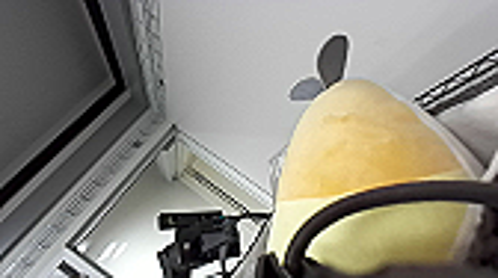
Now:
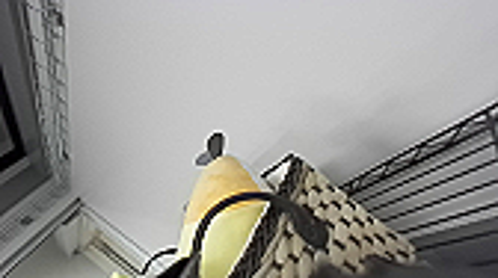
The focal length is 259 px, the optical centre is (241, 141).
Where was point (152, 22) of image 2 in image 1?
out of view
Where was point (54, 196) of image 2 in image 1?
[155, 123]
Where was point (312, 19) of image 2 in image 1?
out of view
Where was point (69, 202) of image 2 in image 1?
[167, 129]
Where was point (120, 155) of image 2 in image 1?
[213, 67]
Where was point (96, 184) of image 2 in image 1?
[190, 107]
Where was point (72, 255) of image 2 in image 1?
[172, 181]
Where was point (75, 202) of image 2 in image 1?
[171, 129]
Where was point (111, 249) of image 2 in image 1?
[202, 177]
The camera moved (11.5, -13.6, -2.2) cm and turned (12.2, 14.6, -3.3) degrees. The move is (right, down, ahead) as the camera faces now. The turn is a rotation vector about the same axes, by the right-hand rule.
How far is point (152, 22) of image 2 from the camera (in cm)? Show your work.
Same point in image 1: out of view, so can't triangulate
Depth ≈ 53.0 cm
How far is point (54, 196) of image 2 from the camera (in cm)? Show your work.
Same point in image 1: (155, 123)
Lens distortion: small
With the camera's turn undone = (155, 123) rotated by (-12.2, -14.6, 3.3) degrees = (72, 172)
Shift in y = 172 - 196 = -24 px
Pixels from centre = 172 - 141 = 31 px
Depth = (focal length * move down - pixels from centre * move ahead) / shift = (259 * (-13.6) - 31 * (-2.2)) / (-24) = (-3522.4 - (-68.2)) / (-24) = -3454.2 / (-24) = 143.9 cm
